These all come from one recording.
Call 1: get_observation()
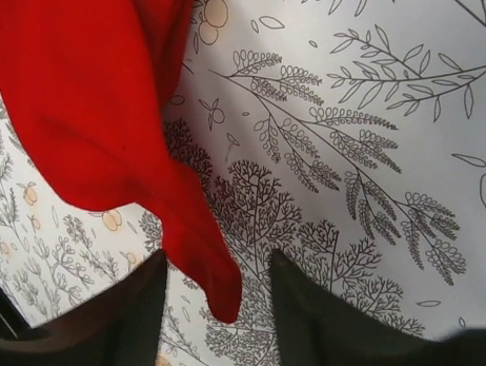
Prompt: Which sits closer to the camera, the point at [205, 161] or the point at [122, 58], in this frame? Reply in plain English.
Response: the point at [122, 58]

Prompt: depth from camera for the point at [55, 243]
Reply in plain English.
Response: The depth is 24.8cm.

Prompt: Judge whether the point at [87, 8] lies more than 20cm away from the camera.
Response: No

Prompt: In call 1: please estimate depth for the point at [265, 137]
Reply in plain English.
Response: About 15.5cm from the camera.

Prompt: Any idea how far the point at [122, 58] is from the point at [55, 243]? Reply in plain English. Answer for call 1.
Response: The distance is about 16.2cm.

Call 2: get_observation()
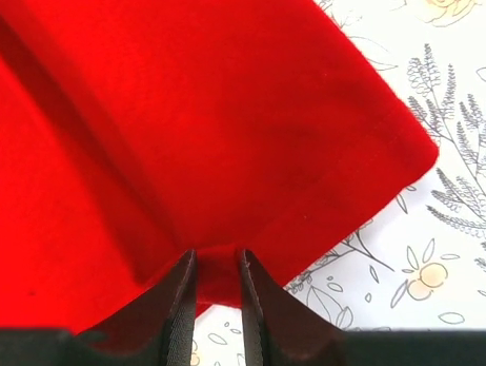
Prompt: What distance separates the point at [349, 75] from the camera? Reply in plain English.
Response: Depth: 14.2cm.

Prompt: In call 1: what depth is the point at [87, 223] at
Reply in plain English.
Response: The depth is 22.5cm.

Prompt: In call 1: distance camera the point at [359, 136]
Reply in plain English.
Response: That's 13.9cm.

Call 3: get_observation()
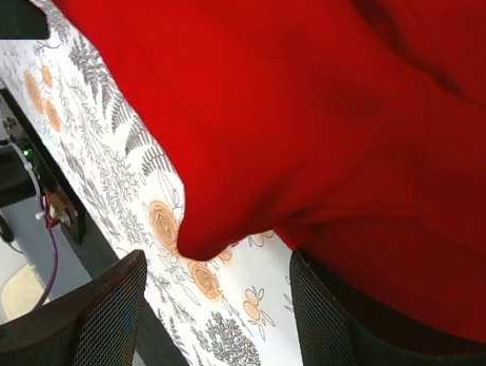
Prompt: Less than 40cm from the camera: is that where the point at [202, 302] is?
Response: Yes

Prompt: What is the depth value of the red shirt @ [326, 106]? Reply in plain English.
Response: The camera is 10.6cm from the red shirt @ [326, 106].

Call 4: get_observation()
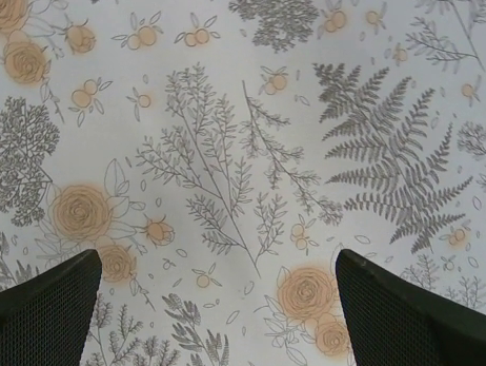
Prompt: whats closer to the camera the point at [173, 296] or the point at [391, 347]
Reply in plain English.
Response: I'd say the point at [391, 347].

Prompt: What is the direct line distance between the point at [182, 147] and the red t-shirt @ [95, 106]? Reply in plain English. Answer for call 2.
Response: It's about 3.5cm.

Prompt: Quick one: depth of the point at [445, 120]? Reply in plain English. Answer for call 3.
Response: The camera is 9.1cm from the point at [445, 120].

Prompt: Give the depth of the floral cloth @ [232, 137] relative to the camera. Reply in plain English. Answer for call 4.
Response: Looks like 29.0cm.

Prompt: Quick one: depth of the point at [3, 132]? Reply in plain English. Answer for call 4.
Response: 26.9cm or so.

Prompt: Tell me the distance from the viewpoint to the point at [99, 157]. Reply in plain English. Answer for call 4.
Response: Maybe 27.9cm.

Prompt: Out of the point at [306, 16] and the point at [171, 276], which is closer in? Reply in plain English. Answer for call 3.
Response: The point at [306, 16] is closer.

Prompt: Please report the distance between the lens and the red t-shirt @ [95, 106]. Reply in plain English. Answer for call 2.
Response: It's roughly 15.0cm from the lens.

